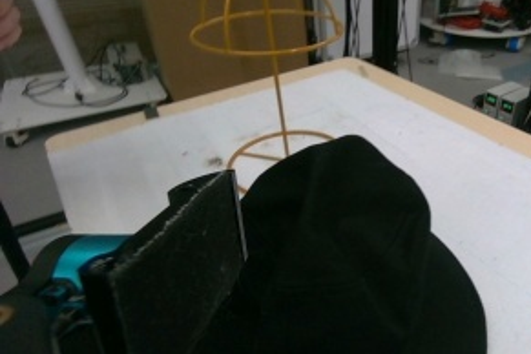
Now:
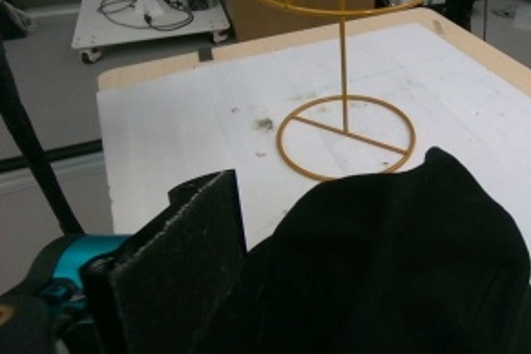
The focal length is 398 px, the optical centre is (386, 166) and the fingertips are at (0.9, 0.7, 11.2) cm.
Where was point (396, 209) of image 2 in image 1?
[318, 166]
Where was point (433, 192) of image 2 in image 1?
[347, 157]
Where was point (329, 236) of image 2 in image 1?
[277, 203]
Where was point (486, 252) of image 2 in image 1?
[394, 201]
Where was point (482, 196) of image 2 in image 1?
[386, 162]
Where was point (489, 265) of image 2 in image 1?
[398, 212]
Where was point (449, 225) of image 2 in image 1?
[363, 182]
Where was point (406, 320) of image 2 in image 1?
[335, 241]
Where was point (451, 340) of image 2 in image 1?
[372, 257]
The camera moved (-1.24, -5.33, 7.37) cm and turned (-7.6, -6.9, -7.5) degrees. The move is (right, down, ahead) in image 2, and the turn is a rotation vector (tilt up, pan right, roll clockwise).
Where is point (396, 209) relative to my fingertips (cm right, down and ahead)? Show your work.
In image 1: (318, 166)
Lens distortion: small
With the camera's turn undone = (318, 166) rotated by (7.6, 6.9, 7.5) degrees = (370, 108)
Disparity in y = 108 - 209 = -101 px
Pixels from centre = 108 - 166 = -58 px
Depth = (focal length * move down - pixels from centre * move ahead) / disparity = (398 * (-5.33) - (-58) * 7.37) / (-101) = (-2121.34 - (-427.46)) / (-101) = -1693.88 / (-101) = 16.8 cm
Right of the camera = (x - centre x) * depth / focal length = (396 - 386) * 16.8 / 398 = 0.4 cm
Down from the camera = (y - centre y) * depth / focal length = (209 - 166) * 16.8 / 398 = 1.8 cm
From the fingertips = (right, down, depth) - fingertips = (0.4, 1.8, 16.8) - (0.9, 0.7, 11.2) = (-0.5, 1.1, 5.6) cm
Between the fingers? no
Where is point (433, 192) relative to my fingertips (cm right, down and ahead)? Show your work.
In image 1: (347, 157)
Lens distortion: small
With the camera's turn undone = (347, 157) rotated by (7.6, 6.9, 7.5) degrees = (400, 102)
Disparity in y = 102 - 192 = -90 px
Pixels from centre = 102 - 166 = -64 px
Depth = (focal length * move down - pixels from centre * move ahead) / disparity = (398 * (-5.33) - (-64) * 7.37) / (-90) = (-2121.34 - (-471.68)) / (-90) = -1649.66 / (-90) = 18.3 cm
Right of the camera = (x - centre x) * depth / focal length = (433 - 386) * 18.3 / 398 = 2.2 cm
Down from the camera = (y - centre y) * depth / focal length = (192 - 166) * 18.3 / 398 = 1.2 cm
From the fingertips = (right, down, depth) - fingertips = (2.2, 1.2, 18.3) - (0.9, 0.7, 11.2) = (1.3, 0.5, 7.1) cm
Between the fingers? no
